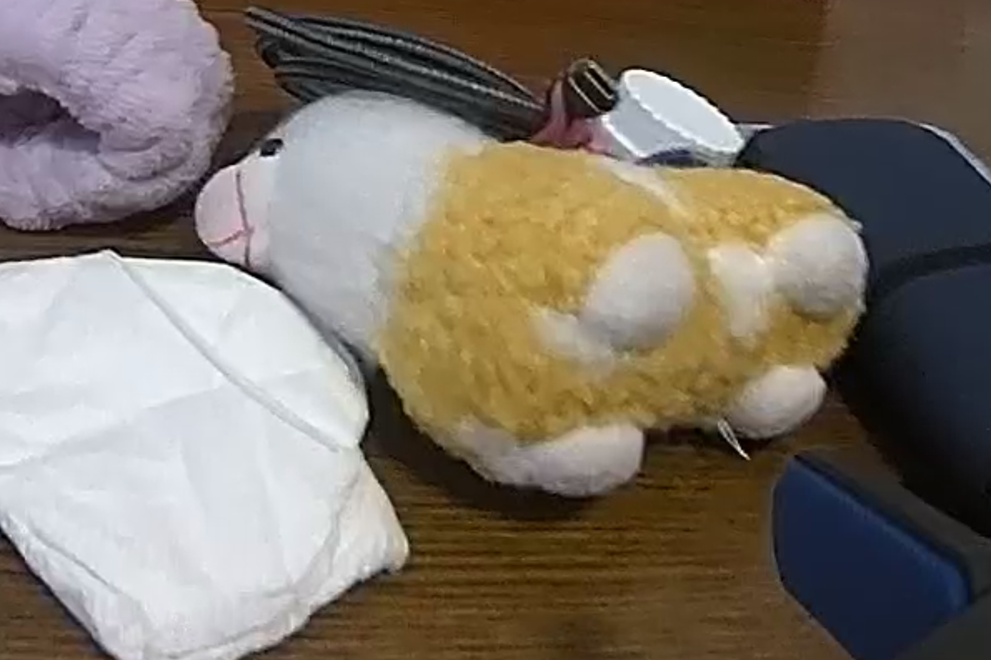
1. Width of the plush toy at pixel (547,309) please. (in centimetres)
5.9 cm
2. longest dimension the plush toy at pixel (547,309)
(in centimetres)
13.1 cm
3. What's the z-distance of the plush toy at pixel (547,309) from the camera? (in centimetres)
20.1 cm
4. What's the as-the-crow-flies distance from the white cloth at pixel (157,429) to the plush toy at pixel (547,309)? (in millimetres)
75 mm
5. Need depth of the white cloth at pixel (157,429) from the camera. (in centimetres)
22.0 cm
